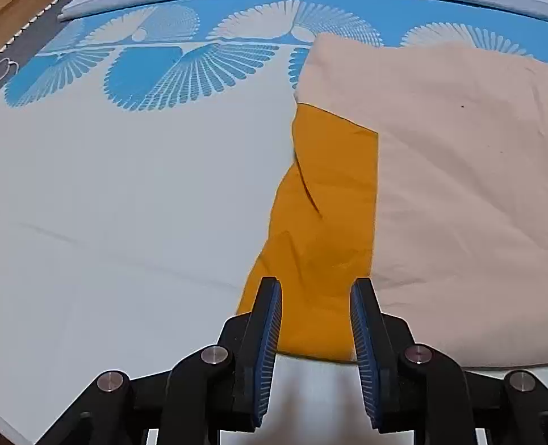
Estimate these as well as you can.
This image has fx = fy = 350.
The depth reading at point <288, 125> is 14 inches.
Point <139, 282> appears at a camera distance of 11 inches.
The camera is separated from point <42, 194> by 14 inches.
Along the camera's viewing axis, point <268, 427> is 8 inches out.
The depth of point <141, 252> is 12 inches.
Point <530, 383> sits 2 inches from the camera.
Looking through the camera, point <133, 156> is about 14 inches away.
